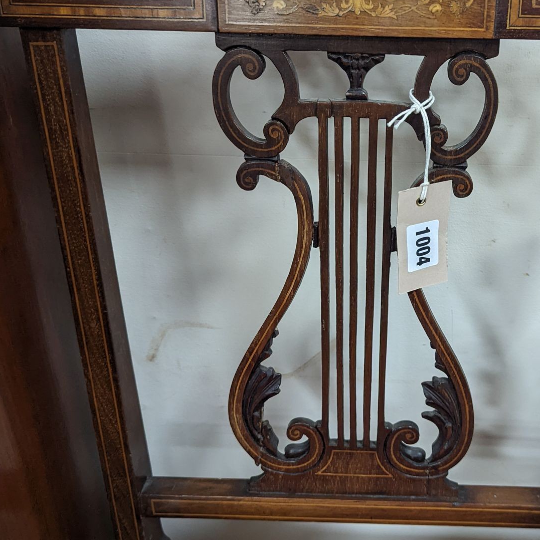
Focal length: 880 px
> does the camera sit more than 1.3 m from the string tie on tag at pixel (425, 133)
No.
> Do you think the surface at (9, 341) or the surface at (271, 14) is closer to the camera?
surface at (271, 14)
> Out of the surface at (511, 322) and the scroll carving at pixel (256, 377), which one is the farther away?
surface at (511, 322)
